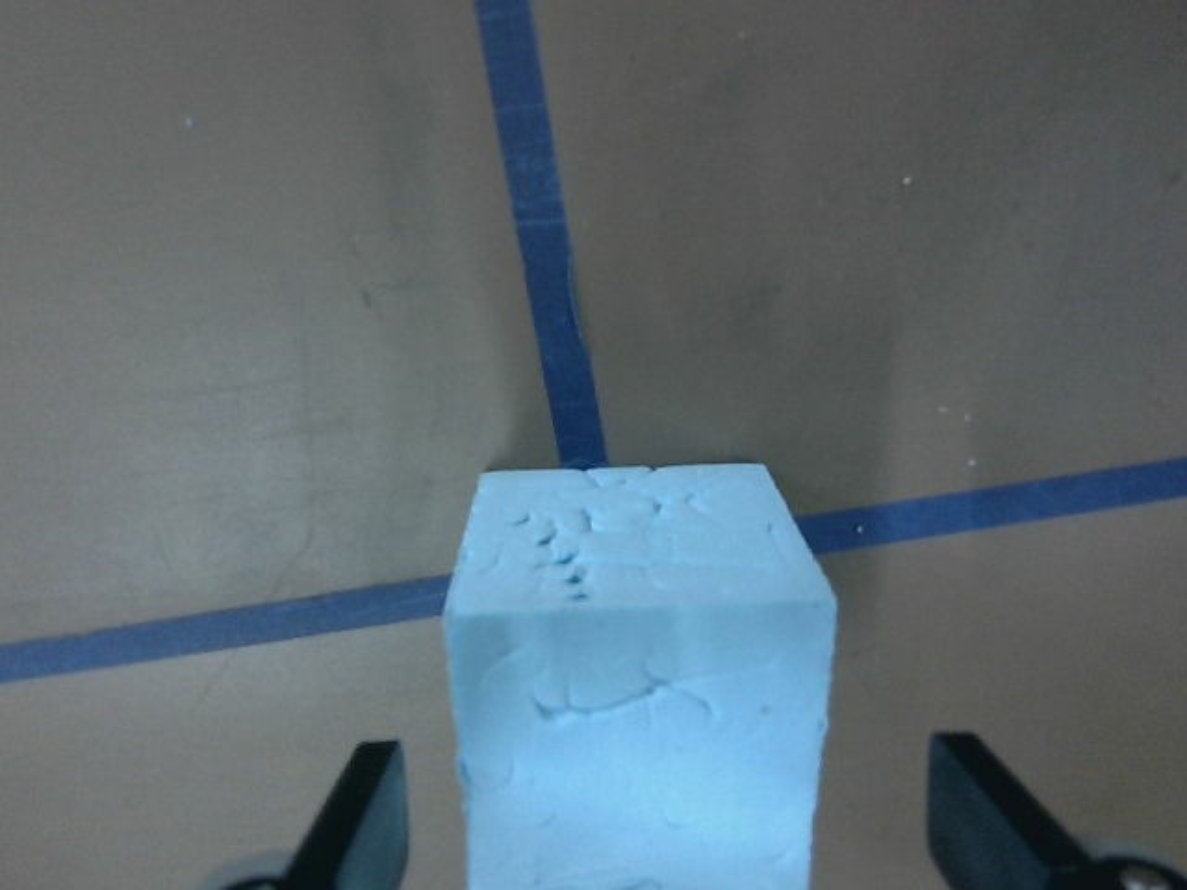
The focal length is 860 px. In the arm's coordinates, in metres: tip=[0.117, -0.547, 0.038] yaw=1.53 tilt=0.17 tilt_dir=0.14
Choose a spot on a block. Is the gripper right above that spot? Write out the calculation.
Block: at (640, 688)
Spot straight below the gripper: (660, 755)
Offset right in the picture: about -0.005 m
Offset up in the picture: about 0.027 m
Picture right, in the arm's axes = (cos(yaw), sin(yaw)) = (cos(1.53), sin(1.53)) = (0.041, 0.999)
Picture up, in the arm's axes = (-sin(yaw), cos(yaw)) = (-0.999, 0.041)
Move = offset right * picture right + offset up * picture up = -0.005 * (0.041, 0.999) + 0.027 * (-0.999, 0.041) = (-0.027, -0.004) m
Target = tip + move = (0.117, -0.547) + (-0.027, -0.004) = (0.090, -0.551) m
Distance to move = sqrt((-0.027)^2 + (-0.004)^2) = 0.027 m
Lined up (within 0.02 m)? 0.027 >= 0.02, so no
